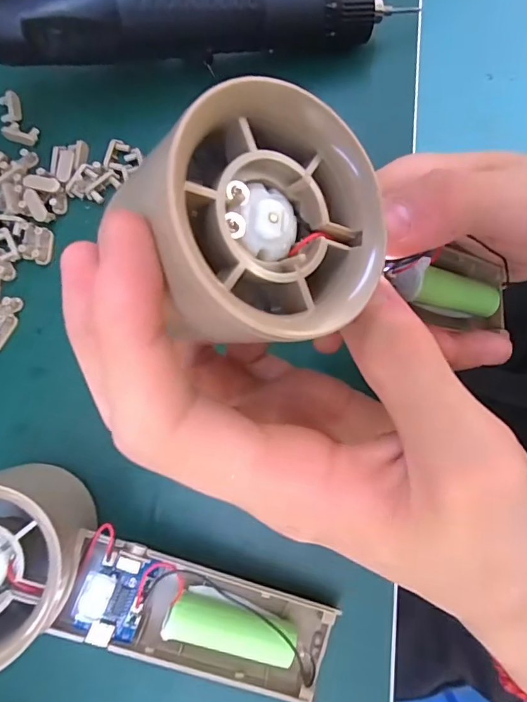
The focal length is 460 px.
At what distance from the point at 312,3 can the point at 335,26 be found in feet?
0.057

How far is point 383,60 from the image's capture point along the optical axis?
266mm

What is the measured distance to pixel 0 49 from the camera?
0.218 meters

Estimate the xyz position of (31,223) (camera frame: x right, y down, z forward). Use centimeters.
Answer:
(-11.6, -6.8, 24.5)

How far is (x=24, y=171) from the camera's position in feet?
0.823

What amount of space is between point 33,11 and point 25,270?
0.122m

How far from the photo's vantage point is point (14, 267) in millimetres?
246

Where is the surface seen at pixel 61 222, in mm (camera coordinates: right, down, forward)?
(-103, -70, 250)

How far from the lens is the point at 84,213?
250 millimetres

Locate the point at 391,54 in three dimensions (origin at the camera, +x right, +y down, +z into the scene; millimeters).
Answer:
(84, -192, 264)

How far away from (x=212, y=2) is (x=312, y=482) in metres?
0.233

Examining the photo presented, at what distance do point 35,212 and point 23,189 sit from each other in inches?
0.56

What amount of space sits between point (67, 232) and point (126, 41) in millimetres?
103

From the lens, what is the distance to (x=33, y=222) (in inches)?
9.65

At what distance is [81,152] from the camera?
0.821ft

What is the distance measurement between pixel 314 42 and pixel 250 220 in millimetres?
197

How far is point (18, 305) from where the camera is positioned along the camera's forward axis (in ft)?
0.796

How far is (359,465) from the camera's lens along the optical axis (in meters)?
0.117
